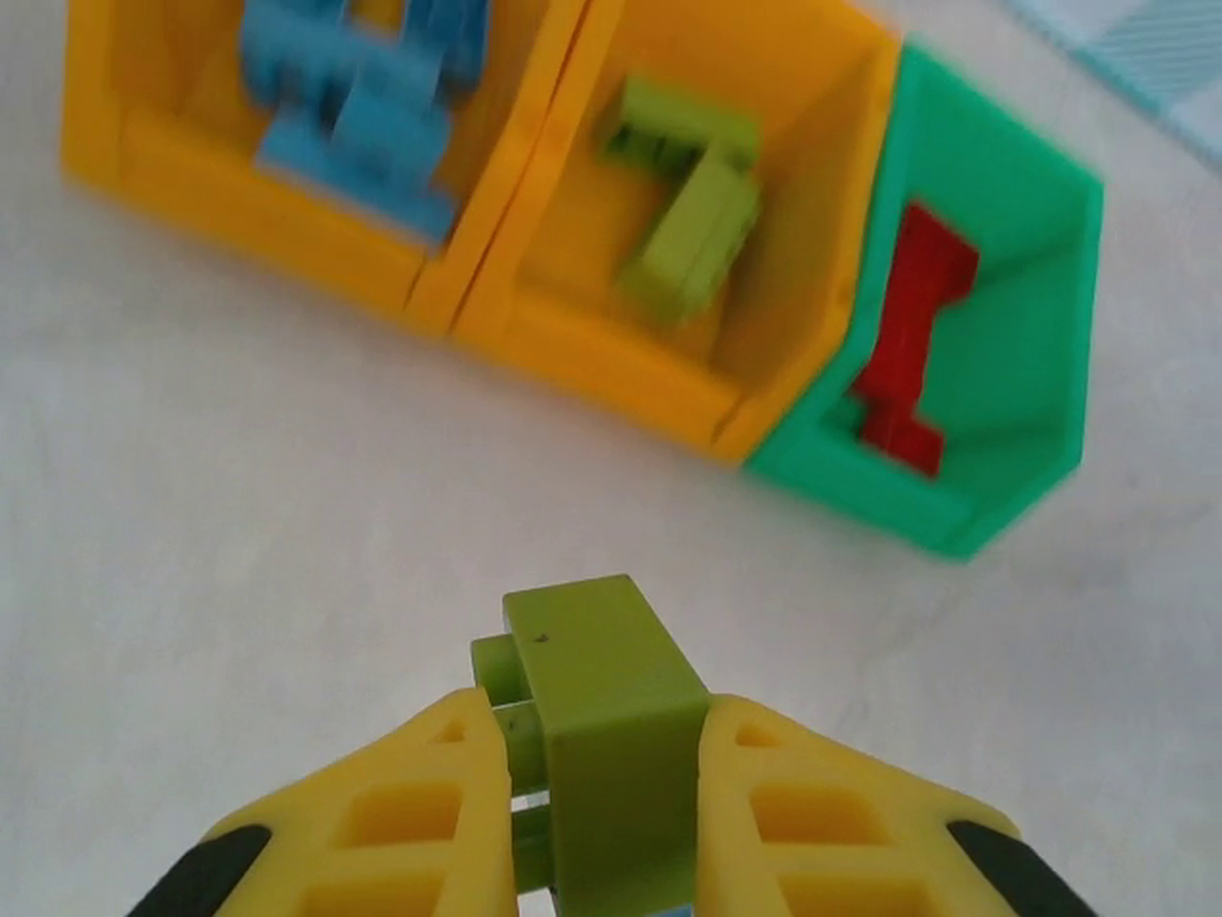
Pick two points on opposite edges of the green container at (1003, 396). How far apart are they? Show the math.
True size ≈ 18.0 cm
Edges: (888, 527), (1036, 136)
Apparent size = sqrt((1036 - 888)^2 + (527 - 136)^2) = 418 px
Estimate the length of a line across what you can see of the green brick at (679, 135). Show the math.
True size ≈ 6.4 cm
Edges: (608, 112), (754, 161)
Apparent size = sqrt((754 - 608)^2 + (161 - 112)^2) = 154 px
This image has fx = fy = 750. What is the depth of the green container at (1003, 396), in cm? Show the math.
Distance from the camera = focal length * true size / apparent size = 750 * 18.0 / 418 = 32.3 cm
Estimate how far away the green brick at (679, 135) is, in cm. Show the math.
Distance from the camera = focal length * true size / apparent size = 750 * 6.4 / 154 = 31.2 cm
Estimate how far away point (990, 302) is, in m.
0.36
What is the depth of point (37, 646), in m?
0.22
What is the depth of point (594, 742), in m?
0.08
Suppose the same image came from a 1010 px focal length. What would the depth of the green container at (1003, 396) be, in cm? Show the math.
Distance from the camera = focal length * true size / apparent size = 1010 * 18.0 / 418 = 43.5 cm
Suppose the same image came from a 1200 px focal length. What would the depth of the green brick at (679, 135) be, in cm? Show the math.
Distance from the camera = focal length * true size / apparent size = 1200 * 6.4 / 154 = 49.9 cm
